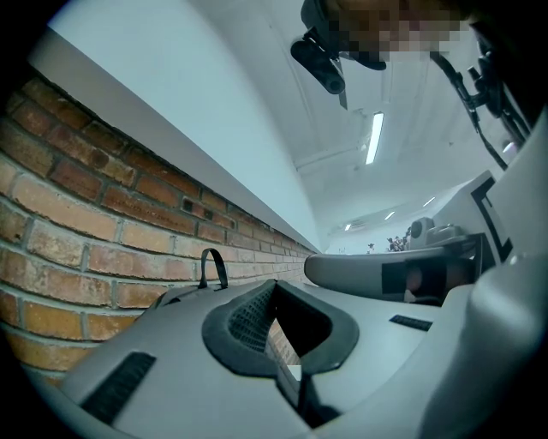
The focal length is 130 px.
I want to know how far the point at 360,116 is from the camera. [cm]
It's roughly 142cm from the lens.
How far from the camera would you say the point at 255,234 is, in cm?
62cm.
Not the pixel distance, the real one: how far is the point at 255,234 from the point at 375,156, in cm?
roughly 270cm
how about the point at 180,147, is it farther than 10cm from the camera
Yes
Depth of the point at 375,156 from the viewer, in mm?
Roughly 1955mm.
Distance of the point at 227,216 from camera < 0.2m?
No
